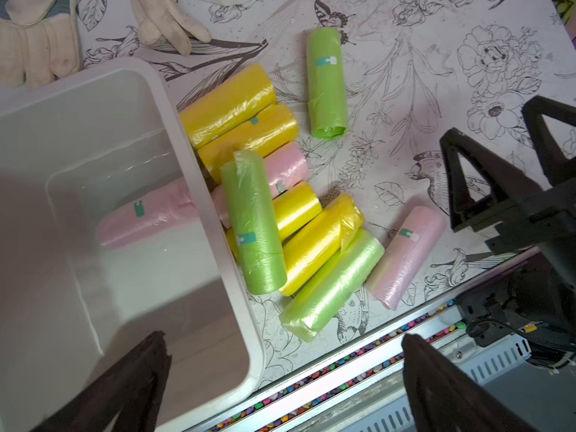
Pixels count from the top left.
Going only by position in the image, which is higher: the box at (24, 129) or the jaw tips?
The box at (24, 129)
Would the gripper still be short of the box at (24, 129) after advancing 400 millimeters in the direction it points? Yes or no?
No
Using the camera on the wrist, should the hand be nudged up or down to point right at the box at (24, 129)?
up
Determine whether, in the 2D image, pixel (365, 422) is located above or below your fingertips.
Below
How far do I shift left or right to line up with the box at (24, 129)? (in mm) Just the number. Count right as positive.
-240
